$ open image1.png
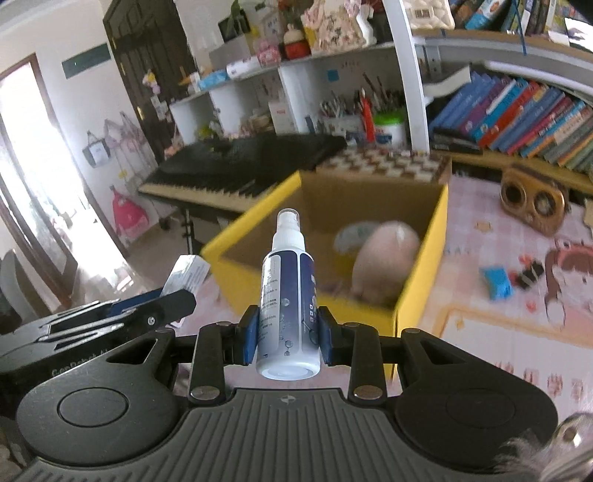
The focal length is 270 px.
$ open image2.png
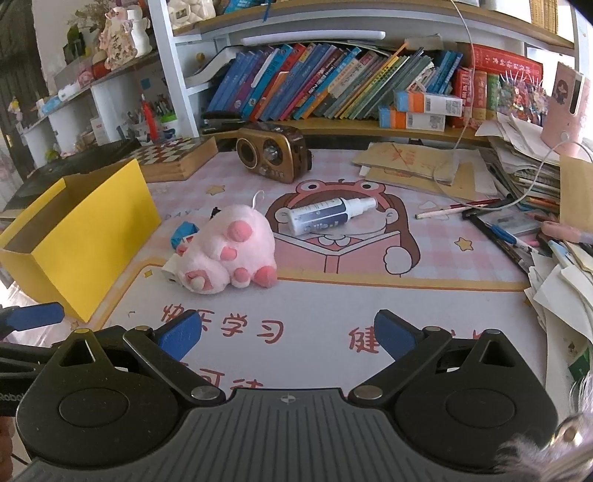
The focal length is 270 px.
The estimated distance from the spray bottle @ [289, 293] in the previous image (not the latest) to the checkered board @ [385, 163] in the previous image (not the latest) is 507 mm.
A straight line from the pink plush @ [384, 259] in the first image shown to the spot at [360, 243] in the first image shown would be 144 mm long.
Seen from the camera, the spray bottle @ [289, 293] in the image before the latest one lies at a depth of 126 mm.
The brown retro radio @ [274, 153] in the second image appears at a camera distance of 417 mm.
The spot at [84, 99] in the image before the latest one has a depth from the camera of 1636 mm.
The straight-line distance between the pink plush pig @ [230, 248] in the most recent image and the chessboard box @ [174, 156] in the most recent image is 386 mm.
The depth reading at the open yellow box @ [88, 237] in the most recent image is 278 mm.
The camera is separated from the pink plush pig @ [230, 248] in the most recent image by 255 mm.
